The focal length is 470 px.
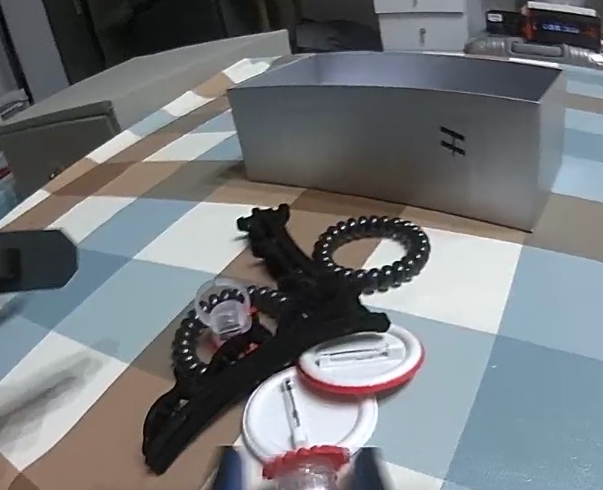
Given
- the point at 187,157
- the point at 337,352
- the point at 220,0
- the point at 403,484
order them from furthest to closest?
the point at 220,0 > the point at 187,157 > the point at 337,352 > the point at 403,484

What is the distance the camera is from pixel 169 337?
18.7 cm

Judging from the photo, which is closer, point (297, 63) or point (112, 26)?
point (297, 63)

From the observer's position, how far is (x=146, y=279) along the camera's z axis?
22.9 cm

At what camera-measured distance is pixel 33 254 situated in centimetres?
12.6

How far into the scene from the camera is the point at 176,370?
0.519ft

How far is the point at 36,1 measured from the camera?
2328 millimetres

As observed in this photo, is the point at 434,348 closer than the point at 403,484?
No

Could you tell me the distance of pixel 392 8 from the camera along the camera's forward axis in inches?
62.81

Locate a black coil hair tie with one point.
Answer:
[373, 253]

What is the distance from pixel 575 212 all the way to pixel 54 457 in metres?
0.263

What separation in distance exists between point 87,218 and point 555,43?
1.404m

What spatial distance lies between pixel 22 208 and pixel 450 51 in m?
1.609

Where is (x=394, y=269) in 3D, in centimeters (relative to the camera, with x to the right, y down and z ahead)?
(3.7, 0.9, 18.7)

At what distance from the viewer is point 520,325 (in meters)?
0.159

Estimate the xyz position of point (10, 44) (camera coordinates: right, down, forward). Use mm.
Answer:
(-1922, -1463, 2571)

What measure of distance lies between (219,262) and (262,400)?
0.317 feet

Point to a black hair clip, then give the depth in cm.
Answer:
(225, 389), 14.4 cm

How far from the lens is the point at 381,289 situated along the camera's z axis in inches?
7.43
